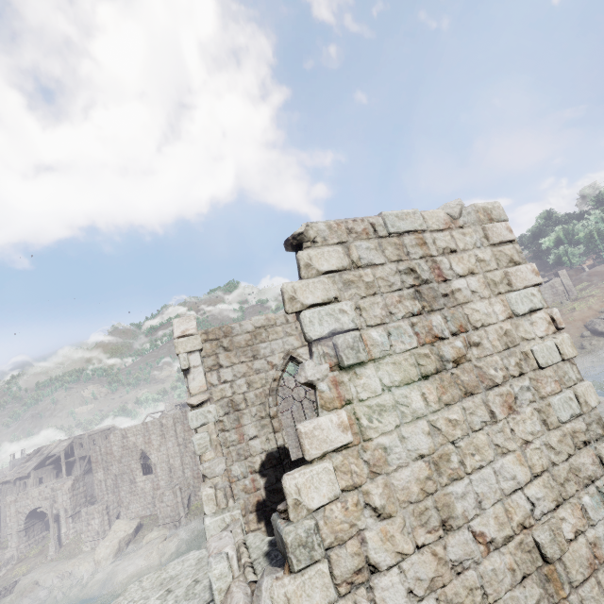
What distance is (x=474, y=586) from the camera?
338cm

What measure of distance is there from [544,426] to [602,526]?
145 cm

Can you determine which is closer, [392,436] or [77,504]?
[392,436]

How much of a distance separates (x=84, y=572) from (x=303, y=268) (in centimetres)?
3938

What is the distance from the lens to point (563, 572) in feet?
12.3

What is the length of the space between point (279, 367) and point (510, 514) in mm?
6206

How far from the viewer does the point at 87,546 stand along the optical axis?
102 feet

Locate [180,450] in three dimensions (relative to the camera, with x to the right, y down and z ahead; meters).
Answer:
(-13.59, 16.66, 33.84)

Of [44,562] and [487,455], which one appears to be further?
[44,562]

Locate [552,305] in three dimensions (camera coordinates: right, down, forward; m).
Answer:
(42.26, 0.56, 50.94)

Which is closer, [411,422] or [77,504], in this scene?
[411,422]

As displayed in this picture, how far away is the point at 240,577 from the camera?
3.53 meters

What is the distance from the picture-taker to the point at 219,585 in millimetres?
3221

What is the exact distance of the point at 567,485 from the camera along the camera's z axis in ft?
13.7

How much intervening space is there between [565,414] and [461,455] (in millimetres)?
2039

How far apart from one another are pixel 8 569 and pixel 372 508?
49.8 metres

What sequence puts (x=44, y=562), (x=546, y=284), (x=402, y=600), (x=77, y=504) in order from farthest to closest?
(x=546, y=284)
(x=77, y=504)
(x=44, y=562)
(x=402, y=600)

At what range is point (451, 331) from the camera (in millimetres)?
4367

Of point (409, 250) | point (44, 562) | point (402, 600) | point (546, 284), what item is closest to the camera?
point (402, 600)

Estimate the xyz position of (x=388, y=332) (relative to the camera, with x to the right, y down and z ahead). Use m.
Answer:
(1.15, 0.41, 4.04)

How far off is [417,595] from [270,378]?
6142 millimetres

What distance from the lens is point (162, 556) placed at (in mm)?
25797

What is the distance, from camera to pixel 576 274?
2534 inches
